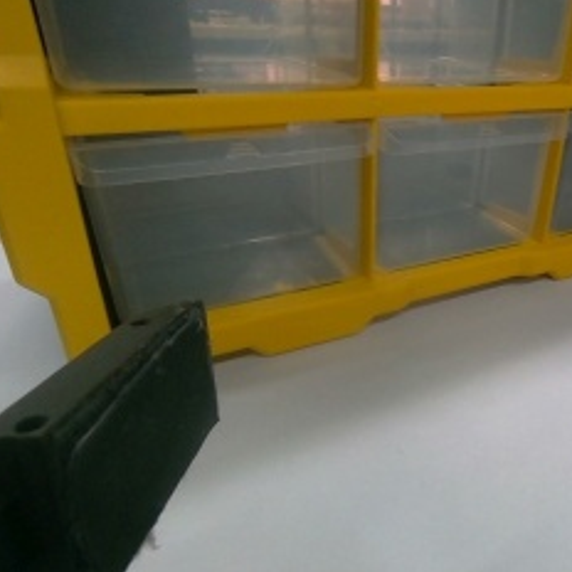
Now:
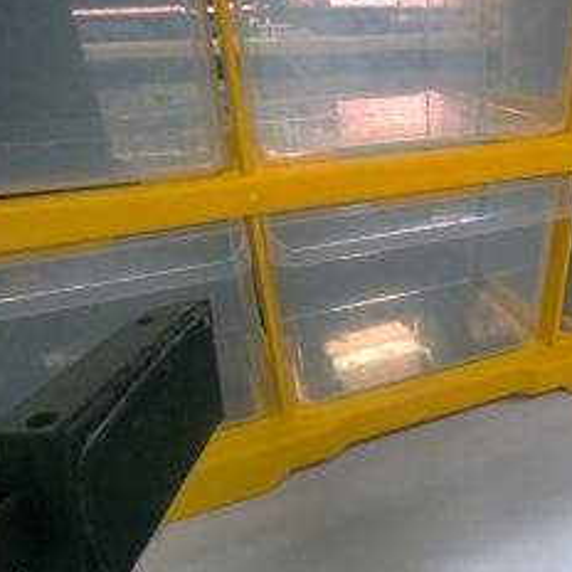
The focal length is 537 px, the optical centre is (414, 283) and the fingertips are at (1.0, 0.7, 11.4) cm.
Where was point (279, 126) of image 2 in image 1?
[391, 59]
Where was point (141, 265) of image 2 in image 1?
[307, 144]
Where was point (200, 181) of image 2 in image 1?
[345, 90]
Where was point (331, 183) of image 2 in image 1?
[423, 101]
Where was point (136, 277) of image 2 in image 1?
[302, 152]
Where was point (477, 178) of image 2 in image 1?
[507, 107]
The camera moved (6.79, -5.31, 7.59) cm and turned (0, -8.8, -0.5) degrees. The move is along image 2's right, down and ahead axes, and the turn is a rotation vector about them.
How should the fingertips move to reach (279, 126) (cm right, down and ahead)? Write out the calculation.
Same point in image 1: (391, 59)
Lens distortion: small
Corrected for the turn = (391, 59) rotated by (0, 8.8, 0.5) degrees = (476, 58)
Parallax in x = 476 − 279 = 197 px
Pixels from centre = 476 − 414 = 62 px
Depth = (focal length × move right − pixels from centre × move ahead) / parallax = (537 × 6.79 − 62 × 7.59) / 197 = (3646.23 − 470.58) / 197 = 3175.65 / 197 = 16.1 cm
Right of the camera = (x − centre x) × depth / focal length = (279 − 414) × 16.1 / 537 = -4.0 cm
Down from the camera = (y − centre y) × depth / focal length = (126 − 283) × 16.1 / 537 = -4.7 cm
Offset = (right, down, depth) − fingertips = (-4.0, -4.7, 16.1) − (1.0, 0.7, 11.4) = (-5.0, -5.4, 4.7) cm
Between the fingers? no
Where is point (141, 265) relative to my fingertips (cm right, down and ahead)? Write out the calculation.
Same point in image 1: (307, 144)
Lens distortion: small
Corrected for the turn = (307, 144) rotated by (0, 8.8, 0.5) degrees = (392, 146)
Parallax in x = 392 − 141 = 251 px
Pixels from centre = 392 − 414 = -22 px
Depth = (focal length × move right − pixels from centre × move ahead) / parallax = (537 × 6.79 − (-22) × 7.59) / 251 = (3646.23 − (-166.98)) / 251 = 3813.21 / 251 = 15.2 cm
Right of the camera = (x − centre x) × depth / focal length = (141 − 414) × 15.2 / 537 = -7.7 cm
Down from the camera = (y − centre y) × depth / focal length = (265 − 283) × 15.2 / 537 = -0.5 cm
Offset = (right, down, depth) − fingertips = (-7.7, -0.5, 15.2) − (1.0, 0.7, 11.4) = (-8.7, -1.2, 3.8) cm
Between the fingers? no
